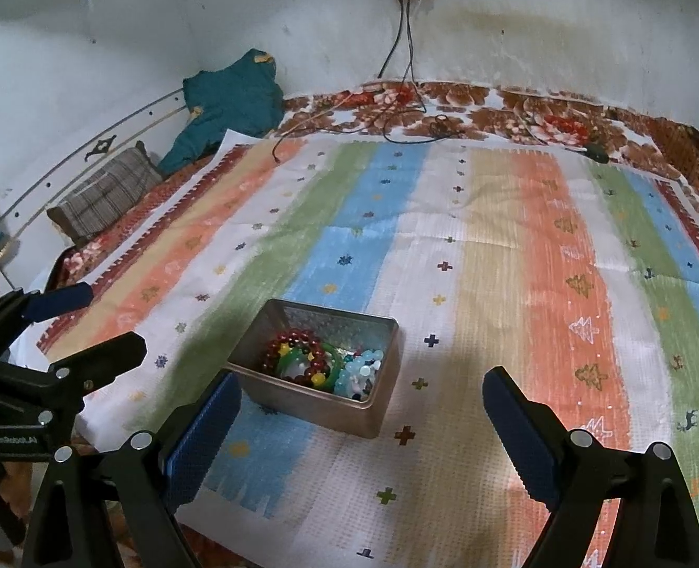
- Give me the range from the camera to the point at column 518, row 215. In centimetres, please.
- 46.7 centimetres
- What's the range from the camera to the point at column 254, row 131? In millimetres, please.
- 939 millimetres
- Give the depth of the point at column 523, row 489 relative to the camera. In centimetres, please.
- 20.4 centimetres
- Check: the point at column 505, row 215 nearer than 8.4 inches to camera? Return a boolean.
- False
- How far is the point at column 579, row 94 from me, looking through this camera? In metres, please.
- 0.717 metres
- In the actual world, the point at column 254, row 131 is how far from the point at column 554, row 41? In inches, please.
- 40.3 inches
